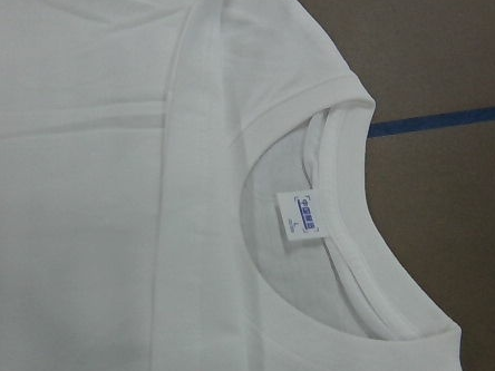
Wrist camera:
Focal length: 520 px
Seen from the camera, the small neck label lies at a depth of 29cm.
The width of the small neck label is 2cm.
